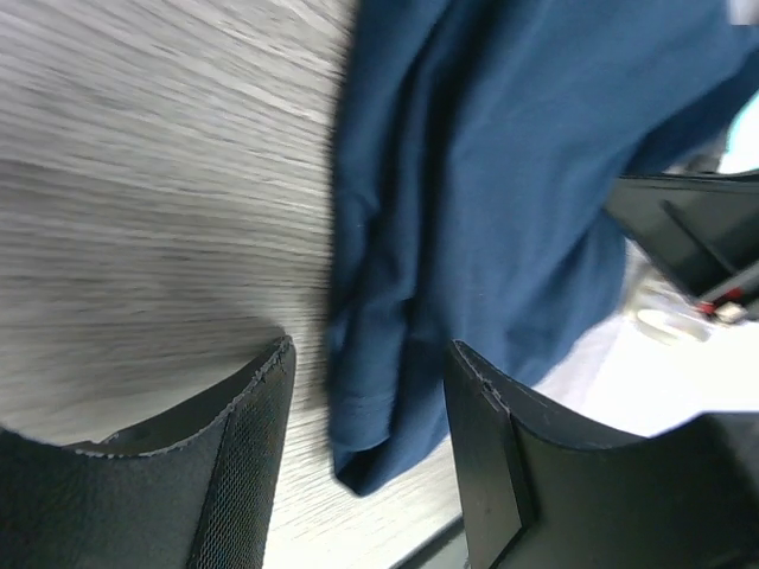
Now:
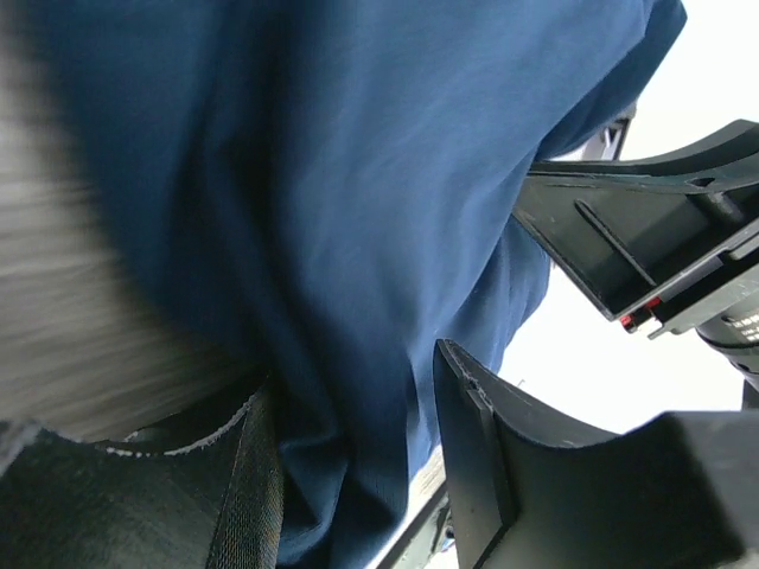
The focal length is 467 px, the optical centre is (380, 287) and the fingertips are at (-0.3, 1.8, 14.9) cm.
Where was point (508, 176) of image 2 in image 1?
[605, 162]
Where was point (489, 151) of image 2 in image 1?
[594, 135]
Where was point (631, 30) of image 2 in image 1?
[723, 65]
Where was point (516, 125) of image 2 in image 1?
[620, 120]
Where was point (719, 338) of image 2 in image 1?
out of view
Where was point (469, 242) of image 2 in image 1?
[568, 207]
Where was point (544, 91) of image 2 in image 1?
[648, 99]
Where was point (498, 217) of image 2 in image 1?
[593, 199]
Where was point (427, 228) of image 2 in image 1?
[537, 181]
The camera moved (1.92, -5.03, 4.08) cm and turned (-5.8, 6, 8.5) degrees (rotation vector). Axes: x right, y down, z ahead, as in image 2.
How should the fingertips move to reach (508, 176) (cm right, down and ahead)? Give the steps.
Same point in image 1: (605, 162)
Lens distortion: small
Without the rotation = (605, 162) rotated by (5.8, -6, -8.5) degrees = (530, 88)
Parallax in y = 88 - 176 = -88 px
Pixels from centre = 88 - 287 = -199 px
Depth = (focal length × move down - pixels from centre × move ahead) / parallax = (467 × (-5.03) - (-199) × 4.08) / (-88) = (-2349.01 - (-811.92)) / (-88) = -1537.09 / (-88) = 17.5 cm
Right of the camera = (x - centre x) × depth / focal length = (508 - 380) × 17.5 / 467 = 4.8 cm
Down from the camera = (y - centre y) × depth / focal length = (176 - 287) × 17.5 / 467 = -4.2 cm
From the fingertips = (right, down, depth) - fingertips = (4.8, -4.2, 17.5) - (-0.3, 1.8, 14.9) = (5.1, -6.0, 2.6) cm
Between the fingers? no
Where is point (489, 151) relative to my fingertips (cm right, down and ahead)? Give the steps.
Same point in image 1: (594, 135)
Lens distortion: small
Without the rotation = (594, 135) rotated by (5.8, -6, -8.5) degrees = (517, 61)
Parallax in y = 61 - 151 = -90 px
Pixels from centre = 61 - 287 = -226 px
Depth = (focal length × move down - pixels from centre × move ahead) / parallax = (467 × (-5.03) - (-226) × 4.08) / (-90) = (-2349.01 - (-922.08)) / (-90) = -1426.93 / (-90) = 15.9 cm
Right of the camera = (x - centre x) × depth / focal length = (489 - 380) × 15.9 / 467 = 3.7 cm
Down from the camera = (y - centre y) × depth / focal length = (151 - 287) × 15.9 / 467 = -4.6 cm
From the fingertips = (right, down, depth) - fingertips = (3.7, -4.6, 15.9) - (-0.3, 1.8, 14.9) = (4.0, -6.4, 1.0) cm
Between the fingers? no
